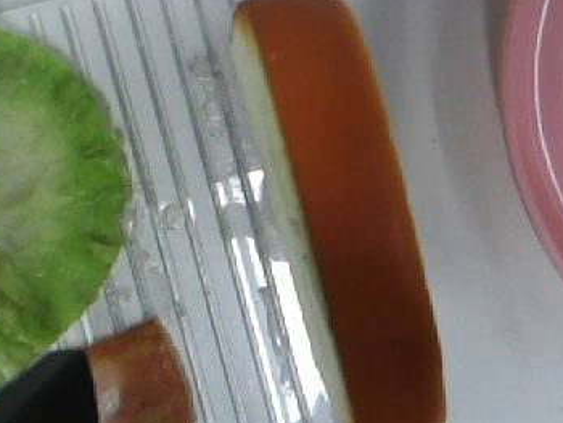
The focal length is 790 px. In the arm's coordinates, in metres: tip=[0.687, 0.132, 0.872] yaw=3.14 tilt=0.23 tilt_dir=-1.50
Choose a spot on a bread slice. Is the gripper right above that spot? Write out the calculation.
Bread slice: pixel (345, 277)
Where the gripper would land: (334, 375)
Offset right in the image: about 0.002 m
Offset up in the image: about 0.017 m
Image right, in the arm's axes = (cos(yaw), sin(yaw)) = (cos(3.14), sin(3.14)) = (-1.000, 0.002)
Image up, in the arm's axes = (-sin(yaw), cos(yaw)) = (-0.002, -1.000)
Move = offset right * image right + offset up * image up = 0.002 * (-1.000, 0.002) + 0.017 * (-0.002, -1.000) = (-0.002, -0.017) m
Target = tip + move = (0.687, 0.132) + (-0.002, -0.017) = (0.685, 0.115) m
Distance to move = sqrt((-0.002)^2 + (-0.017)^2) = 0.017 m
Lined up (within 0.02 m)? 0.017 < 0.02, so yes
